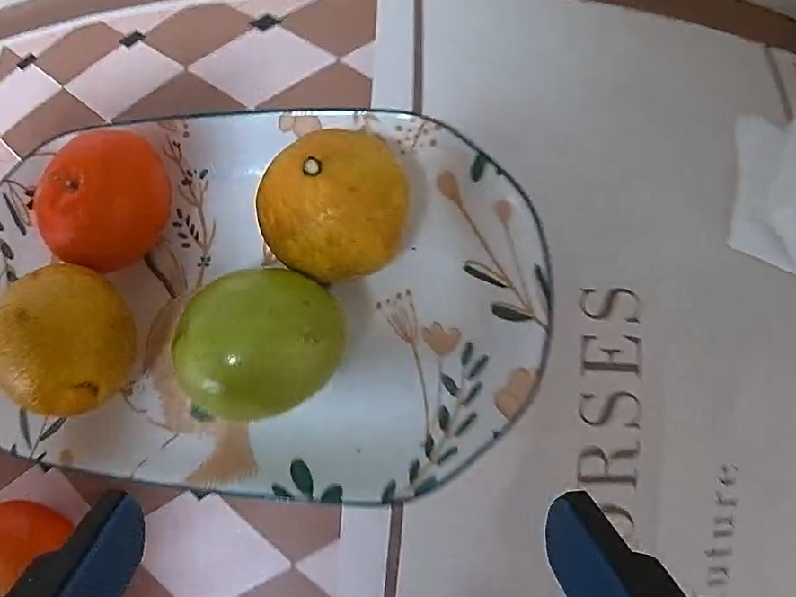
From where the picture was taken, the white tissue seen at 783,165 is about 202 millimetres away.
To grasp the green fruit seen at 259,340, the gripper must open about 61 millimetres.
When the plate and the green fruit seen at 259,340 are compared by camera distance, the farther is the plate.
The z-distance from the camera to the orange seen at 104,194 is 202 millimetres.
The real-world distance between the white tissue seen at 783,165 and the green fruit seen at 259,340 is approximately 265 millimetres.
